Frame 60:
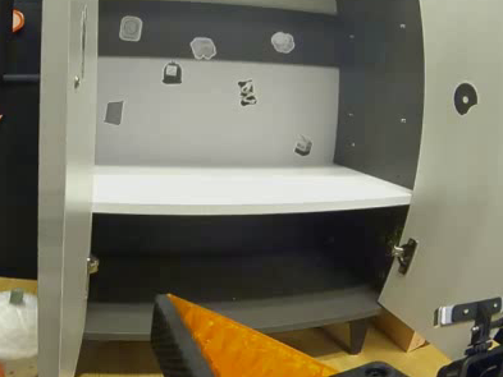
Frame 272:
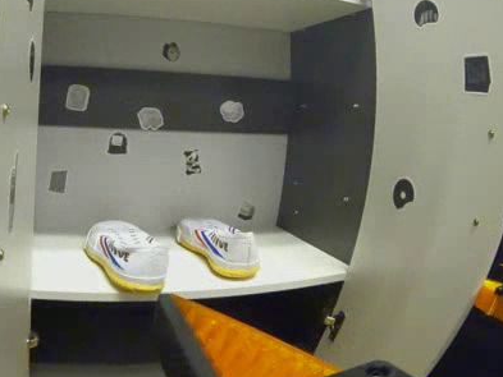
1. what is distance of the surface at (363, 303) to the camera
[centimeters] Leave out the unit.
29.4
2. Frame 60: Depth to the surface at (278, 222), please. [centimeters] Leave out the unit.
80.9
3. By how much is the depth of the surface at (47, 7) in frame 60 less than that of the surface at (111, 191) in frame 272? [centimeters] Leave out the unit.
19.2
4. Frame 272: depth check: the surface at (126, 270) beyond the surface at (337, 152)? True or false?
false
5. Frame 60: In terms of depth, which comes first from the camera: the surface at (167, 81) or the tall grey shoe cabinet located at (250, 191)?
tall grey shoe cabinet located at (250, 191)
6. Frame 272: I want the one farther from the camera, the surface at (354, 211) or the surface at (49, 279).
surface at (354, 211)
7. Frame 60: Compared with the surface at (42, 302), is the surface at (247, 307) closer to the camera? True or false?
false
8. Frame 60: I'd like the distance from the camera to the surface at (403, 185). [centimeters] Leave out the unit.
62.6
